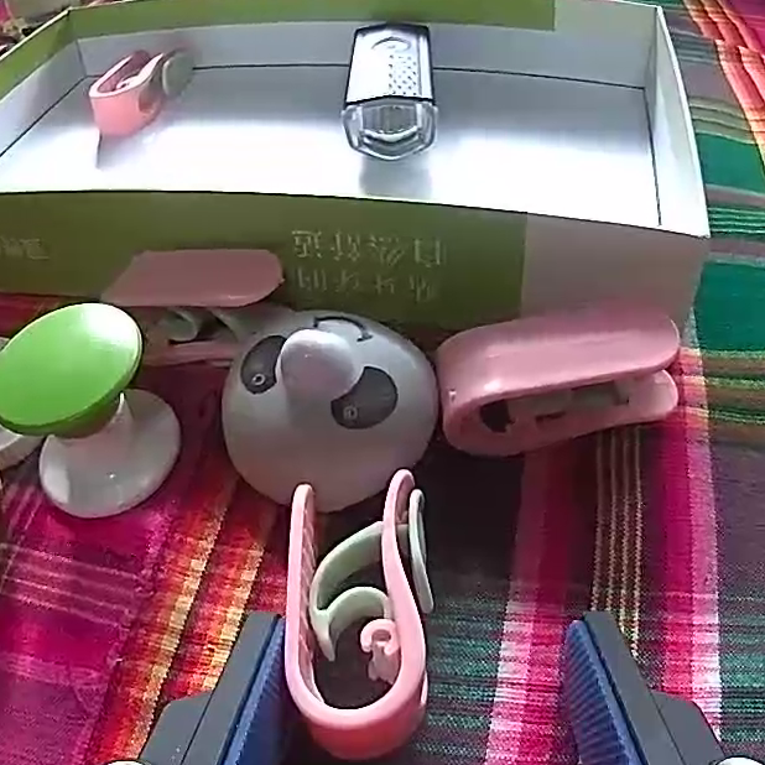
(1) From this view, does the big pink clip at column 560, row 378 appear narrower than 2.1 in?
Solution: Yes.
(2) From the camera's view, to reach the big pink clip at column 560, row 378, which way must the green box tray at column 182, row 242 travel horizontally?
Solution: Right.
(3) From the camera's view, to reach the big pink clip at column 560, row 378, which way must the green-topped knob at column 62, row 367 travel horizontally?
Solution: Right.
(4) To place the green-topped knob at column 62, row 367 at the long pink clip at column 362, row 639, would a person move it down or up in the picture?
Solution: Down.
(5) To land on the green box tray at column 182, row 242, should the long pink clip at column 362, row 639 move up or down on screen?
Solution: Up.
